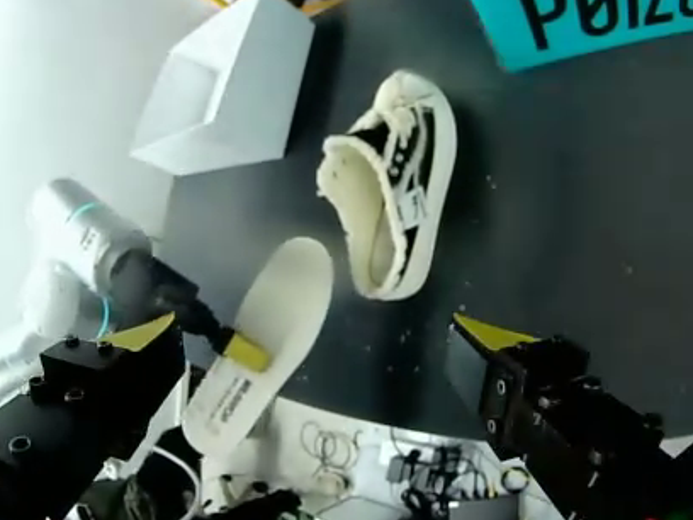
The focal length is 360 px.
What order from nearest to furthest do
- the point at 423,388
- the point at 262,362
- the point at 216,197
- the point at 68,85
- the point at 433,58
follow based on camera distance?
1. the point at 262,362
2. the point at 423,388
3. the point at 433,58
4. the point at 216,197
5. the point at 68,85

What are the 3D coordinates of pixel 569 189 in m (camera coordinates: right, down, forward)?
(0.219, -0.058, 0.297)

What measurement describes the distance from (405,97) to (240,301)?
0.390m

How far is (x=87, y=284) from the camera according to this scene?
34.7 centimetres

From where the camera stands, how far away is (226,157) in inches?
23.38

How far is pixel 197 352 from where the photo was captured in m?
0.603

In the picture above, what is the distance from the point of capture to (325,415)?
1299mm

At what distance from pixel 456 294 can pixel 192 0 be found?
2.330 metres

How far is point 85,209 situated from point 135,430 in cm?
38.6

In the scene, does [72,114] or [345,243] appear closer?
[345,243]

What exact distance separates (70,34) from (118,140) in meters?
0.634

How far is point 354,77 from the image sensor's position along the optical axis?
496 mm

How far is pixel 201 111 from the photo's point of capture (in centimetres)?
78.3

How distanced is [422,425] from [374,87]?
440 millimetres

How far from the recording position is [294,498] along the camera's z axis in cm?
116.8

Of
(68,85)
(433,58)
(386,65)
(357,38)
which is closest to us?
(433,58)

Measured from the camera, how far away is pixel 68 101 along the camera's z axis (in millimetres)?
1170

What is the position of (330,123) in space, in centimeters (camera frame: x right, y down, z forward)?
(-2.3, -20.3, 50.9)

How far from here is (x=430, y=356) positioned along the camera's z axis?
36.0cm

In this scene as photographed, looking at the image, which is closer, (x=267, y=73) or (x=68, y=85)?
(x=267, y=73)

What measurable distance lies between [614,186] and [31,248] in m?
1.788

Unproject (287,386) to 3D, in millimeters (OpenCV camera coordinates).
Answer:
(-76, 174, 465)

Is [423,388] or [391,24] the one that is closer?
[423,388]
